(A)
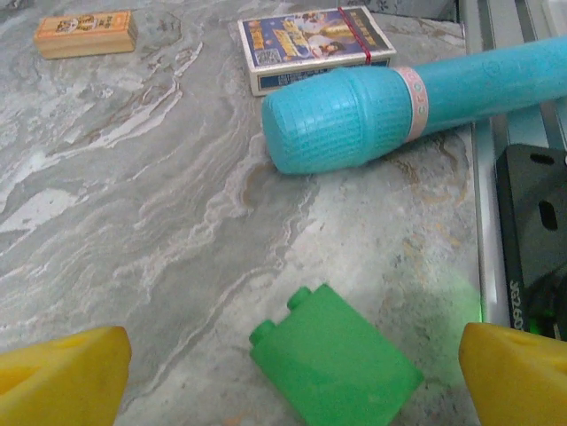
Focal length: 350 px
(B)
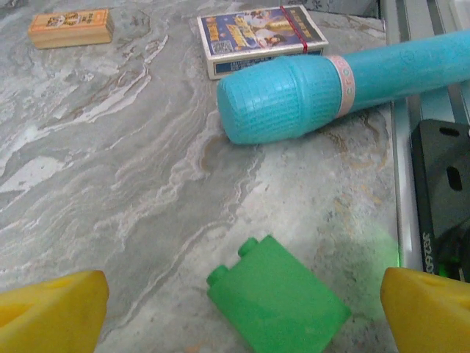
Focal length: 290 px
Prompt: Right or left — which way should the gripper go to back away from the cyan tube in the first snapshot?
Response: Left

